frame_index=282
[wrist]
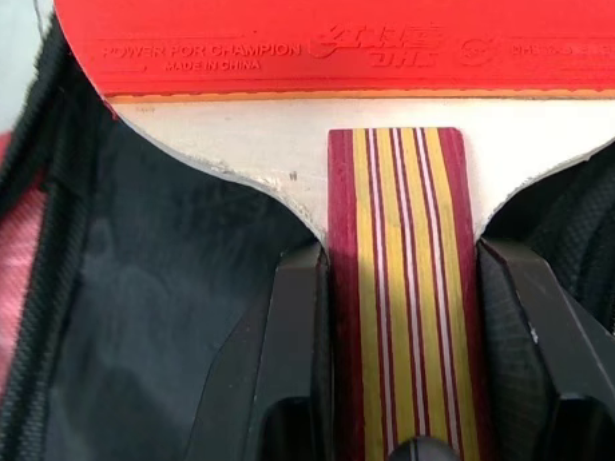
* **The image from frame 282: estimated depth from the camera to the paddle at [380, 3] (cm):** 11
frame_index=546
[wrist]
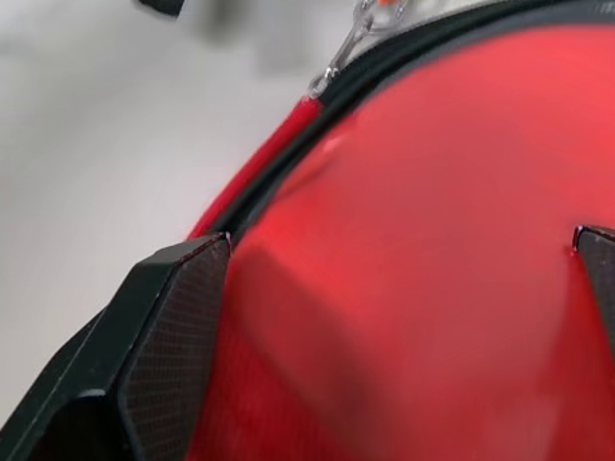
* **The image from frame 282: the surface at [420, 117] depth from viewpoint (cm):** 10
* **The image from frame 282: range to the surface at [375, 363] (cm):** 8
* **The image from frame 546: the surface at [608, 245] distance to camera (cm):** 9
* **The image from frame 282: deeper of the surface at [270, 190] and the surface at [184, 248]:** surface at [184, 248]
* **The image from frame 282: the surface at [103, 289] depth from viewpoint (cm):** 13
